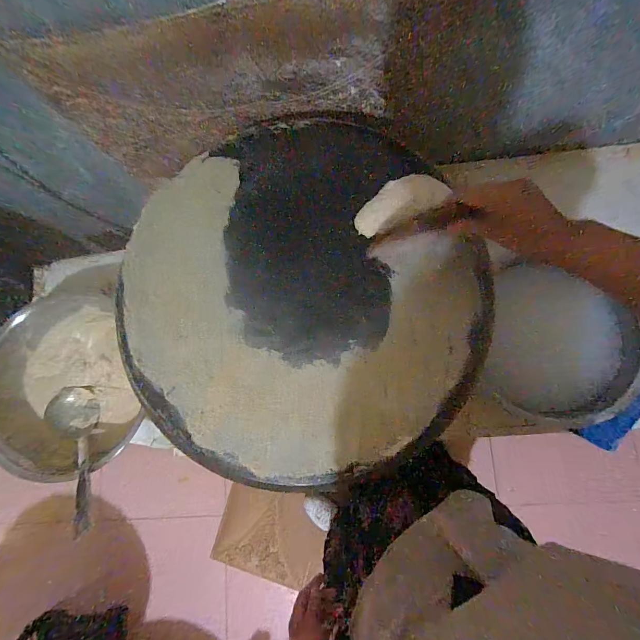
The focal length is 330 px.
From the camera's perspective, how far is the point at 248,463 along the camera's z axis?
0.43 meters

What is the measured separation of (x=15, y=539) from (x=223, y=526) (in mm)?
831

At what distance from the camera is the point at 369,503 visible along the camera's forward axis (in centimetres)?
41.1

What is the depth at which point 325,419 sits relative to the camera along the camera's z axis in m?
0.43

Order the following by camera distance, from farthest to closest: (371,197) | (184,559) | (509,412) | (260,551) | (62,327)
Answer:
1. (184,559)
2. (260,551)
3. (62,327)
4. (371,197)
5. (509,412)

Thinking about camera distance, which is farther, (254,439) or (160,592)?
(160,592)

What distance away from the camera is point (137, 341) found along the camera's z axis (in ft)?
1.53

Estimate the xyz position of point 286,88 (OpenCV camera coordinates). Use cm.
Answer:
(-5.3, -36.7, 53.1)

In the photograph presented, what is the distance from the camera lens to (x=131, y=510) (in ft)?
4.03

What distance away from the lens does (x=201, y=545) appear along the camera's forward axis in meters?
1.29

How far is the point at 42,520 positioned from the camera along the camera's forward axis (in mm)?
1274

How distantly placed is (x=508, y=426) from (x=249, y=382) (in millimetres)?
336

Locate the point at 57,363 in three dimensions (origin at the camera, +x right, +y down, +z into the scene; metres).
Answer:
(-0.567, 0.095, 0.723)

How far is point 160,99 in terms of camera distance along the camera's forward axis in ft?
1.58

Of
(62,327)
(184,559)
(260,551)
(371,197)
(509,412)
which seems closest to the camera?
(509,412)

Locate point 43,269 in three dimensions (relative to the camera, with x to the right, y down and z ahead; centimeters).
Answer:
(-61.9, -11.2, 75.0)

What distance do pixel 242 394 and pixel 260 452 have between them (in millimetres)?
79

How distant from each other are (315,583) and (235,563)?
2.387 feet

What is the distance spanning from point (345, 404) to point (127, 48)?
0.55 metres

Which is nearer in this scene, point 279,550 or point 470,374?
point 470,374

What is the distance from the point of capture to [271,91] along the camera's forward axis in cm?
53.1

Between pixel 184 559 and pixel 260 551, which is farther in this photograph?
pixel 184 559

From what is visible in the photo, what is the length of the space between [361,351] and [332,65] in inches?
17.44
